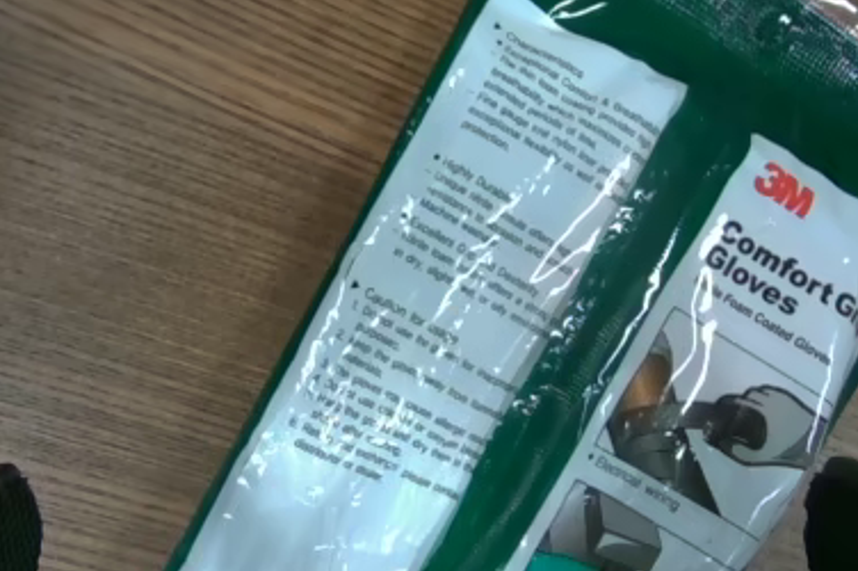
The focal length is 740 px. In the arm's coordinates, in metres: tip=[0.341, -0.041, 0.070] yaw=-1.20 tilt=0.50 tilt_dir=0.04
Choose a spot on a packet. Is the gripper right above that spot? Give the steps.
Packet: pixel (621, 279)
Where the gripper would land: (364, 399)
Error right in the picture ~ 0.061 m
Error up in the picture ~ 0.027 m
Picture right, in the arm's axes = (cos(yaw), sin(yaw)) = (cos(-1.20), sin(-1.20)) = (0.362, -0.932)
Picture up, in the arm's axes = (-sin(yaw), cos(yaw)) = (0.932, 0.362)
Move = error right * picture right + error up * picture up = 0.061 * (0.362, -0.932) + 0.027 * (0.932, 0.362) = (0.047, -0.047) m
Target = tip + move = (0.341, -0.041) + (0.047, -0.047) = (0.388, -0.088) m
Length of the move = sqrt(0.047**2 + (-0.047)**2) = 0.066 m
Lined up (within 0.02 m)? 0.066 >= 0.02, so no
